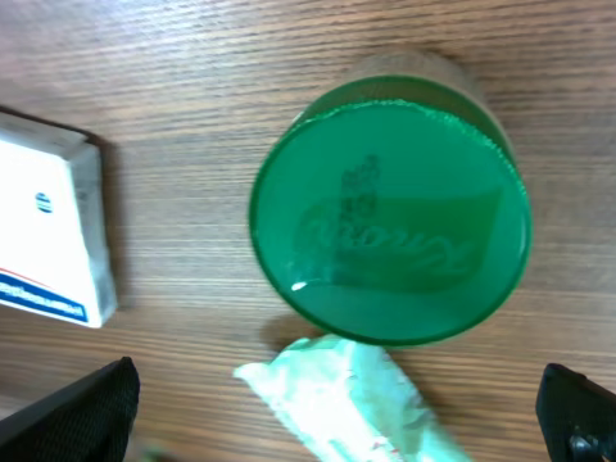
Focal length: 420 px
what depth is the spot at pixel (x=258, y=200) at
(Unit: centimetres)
The spot at pixel (x=258, y=200) sits about 9.8 cm away.
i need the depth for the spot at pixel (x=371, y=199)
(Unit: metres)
Roughly 0.091 m from the viewpoint.
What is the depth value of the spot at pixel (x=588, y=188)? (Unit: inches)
It's roughly 6.1 in from the lens.
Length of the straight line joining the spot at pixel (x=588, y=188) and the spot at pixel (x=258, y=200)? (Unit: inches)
About 5.3 in.
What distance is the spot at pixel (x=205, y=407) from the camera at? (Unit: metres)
The camera is 0.288 m from the spot at pixel (x=205, y=407).
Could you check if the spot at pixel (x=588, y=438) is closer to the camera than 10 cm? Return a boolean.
True
